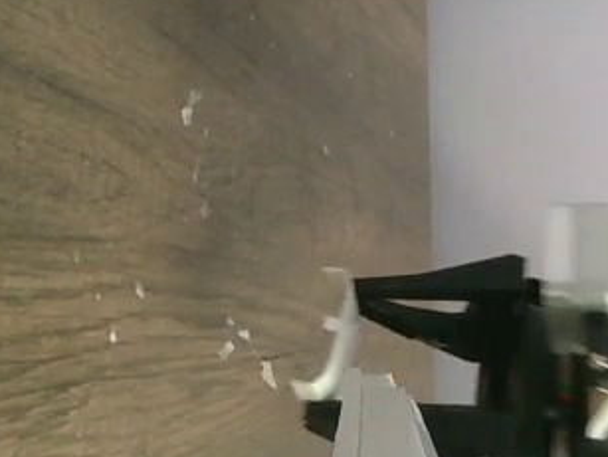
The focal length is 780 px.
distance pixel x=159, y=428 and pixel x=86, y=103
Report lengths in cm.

~12.9 centimetres

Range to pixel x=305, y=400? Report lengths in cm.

That's 30.1 centimetres.

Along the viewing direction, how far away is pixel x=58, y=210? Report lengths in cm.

Roughly 26.6 centimetres.

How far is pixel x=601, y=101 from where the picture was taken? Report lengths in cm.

Its depth is about 79.9 centimetres.

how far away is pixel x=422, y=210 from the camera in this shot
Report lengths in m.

Somewhere near 0.776 metres.

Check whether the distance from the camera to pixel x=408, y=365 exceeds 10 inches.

Yes.

